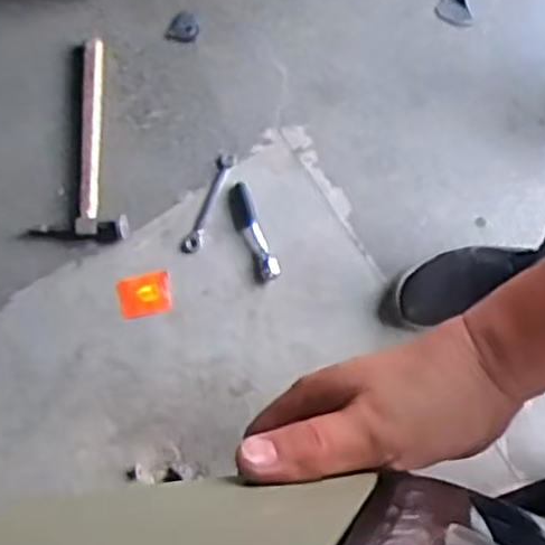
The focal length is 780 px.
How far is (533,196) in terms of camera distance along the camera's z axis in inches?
44.30

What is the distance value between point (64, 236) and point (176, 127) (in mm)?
235

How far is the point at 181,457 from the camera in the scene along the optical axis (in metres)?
1.13

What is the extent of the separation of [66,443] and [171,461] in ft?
0.51

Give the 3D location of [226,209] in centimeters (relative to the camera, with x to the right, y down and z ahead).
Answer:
(-6.8, -9.3, 114.9)

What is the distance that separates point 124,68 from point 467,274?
0.61m

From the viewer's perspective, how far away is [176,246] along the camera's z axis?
3.729 ft

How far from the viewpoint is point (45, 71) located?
1.23 m

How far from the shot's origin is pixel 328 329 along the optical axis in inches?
43.75

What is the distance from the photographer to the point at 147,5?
121.1 cm

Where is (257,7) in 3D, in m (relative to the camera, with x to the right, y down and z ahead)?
(-0.022, -0.407, 1.191)

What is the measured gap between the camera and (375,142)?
1.16 meters

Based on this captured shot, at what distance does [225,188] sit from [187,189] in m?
0.06

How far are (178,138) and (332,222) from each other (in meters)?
0.27

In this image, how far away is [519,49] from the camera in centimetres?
119.8

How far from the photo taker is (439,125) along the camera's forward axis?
1168mm

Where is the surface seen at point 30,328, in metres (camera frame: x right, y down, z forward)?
(-0.358, 0.083, 1.149)

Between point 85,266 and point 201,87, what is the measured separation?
0.32 metres
